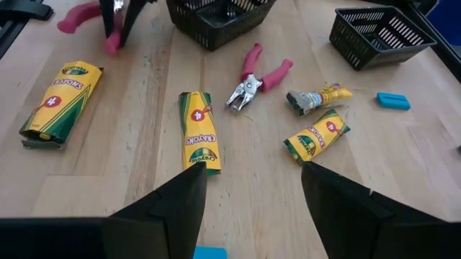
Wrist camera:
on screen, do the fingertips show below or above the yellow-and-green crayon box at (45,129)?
Below.
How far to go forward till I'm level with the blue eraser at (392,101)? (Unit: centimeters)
Roughly 25 centimeters.
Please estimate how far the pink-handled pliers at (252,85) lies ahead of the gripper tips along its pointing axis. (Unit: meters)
Roughly 0.21 meters.
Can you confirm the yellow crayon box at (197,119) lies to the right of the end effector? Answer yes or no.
No.
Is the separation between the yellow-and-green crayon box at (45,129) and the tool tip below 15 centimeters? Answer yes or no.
No.
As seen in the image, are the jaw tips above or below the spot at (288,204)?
Above.
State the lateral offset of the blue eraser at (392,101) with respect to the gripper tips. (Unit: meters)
0.23 meters to the right.
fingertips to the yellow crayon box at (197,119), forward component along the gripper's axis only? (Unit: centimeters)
Roughly 14 centimeters.
